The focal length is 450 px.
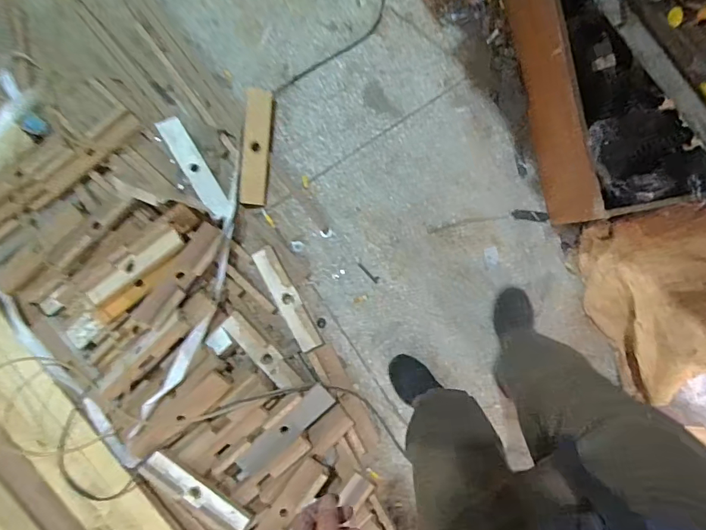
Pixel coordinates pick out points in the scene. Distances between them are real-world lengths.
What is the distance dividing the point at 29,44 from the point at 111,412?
3.419 ft

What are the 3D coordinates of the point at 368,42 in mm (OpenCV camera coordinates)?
(43, -610, 1236)

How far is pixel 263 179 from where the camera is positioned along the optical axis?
47.99 inches

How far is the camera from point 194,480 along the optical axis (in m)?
1.166

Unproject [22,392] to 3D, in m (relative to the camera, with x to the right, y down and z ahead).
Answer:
(-0.877, 0.339, 1.196)

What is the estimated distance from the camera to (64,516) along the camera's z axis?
1295mm

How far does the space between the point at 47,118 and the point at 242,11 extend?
0.605m

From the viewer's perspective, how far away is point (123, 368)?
1.127 metres

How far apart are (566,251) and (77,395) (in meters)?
1.367

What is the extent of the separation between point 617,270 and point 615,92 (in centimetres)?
40.4

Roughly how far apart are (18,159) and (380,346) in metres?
1.081

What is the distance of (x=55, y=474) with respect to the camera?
1214 mm

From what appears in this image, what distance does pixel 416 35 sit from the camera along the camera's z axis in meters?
1.229

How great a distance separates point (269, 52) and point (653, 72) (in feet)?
3.023

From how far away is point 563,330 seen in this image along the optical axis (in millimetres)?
1195

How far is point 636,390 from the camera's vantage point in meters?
1.159

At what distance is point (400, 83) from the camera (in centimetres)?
122.2

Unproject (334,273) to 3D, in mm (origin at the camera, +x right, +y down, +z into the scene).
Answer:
(-50, 24, 1244)
